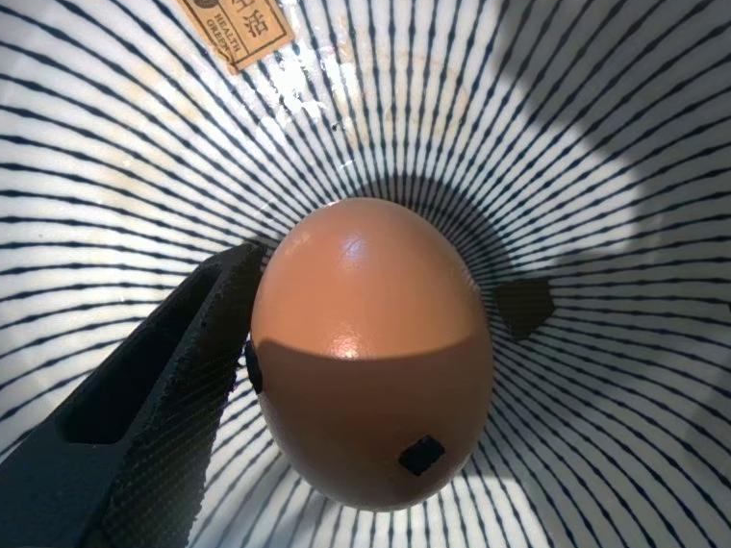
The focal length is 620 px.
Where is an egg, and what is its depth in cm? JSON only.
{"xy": [371, 352], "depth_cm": 9.4}
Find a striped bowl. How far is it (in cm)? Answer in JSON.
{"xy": [64, 156], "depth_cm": 11.7}
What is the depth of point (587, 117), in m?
0.121
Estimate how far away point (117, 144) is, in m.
0.120
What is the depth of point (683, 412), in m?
0.144
